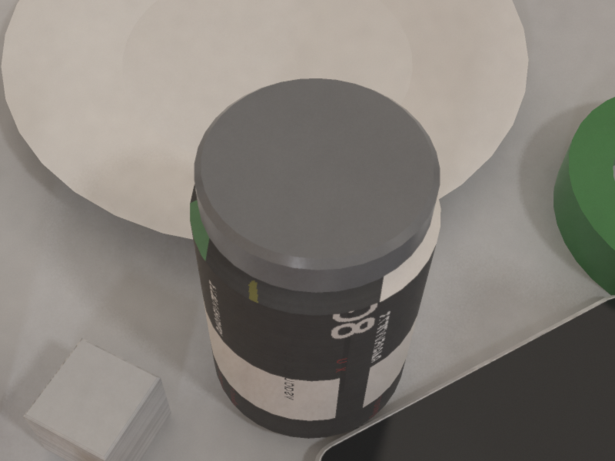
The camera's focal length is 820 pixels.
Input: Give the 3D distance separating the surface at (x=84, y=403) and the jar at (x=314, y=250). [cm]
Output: approx. 11.1 cm
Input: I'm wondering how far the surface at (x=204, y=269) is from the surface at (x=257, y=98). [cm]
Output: approx. 5.1 cm
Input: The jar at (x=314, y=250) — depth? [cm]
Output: approx. 20.4 cm
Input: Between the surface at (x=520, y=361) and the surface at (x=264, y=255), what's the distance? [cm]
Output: approx. 14.3 cm
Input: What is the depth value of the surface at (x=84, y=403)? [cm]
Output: approx. 26.8 cm
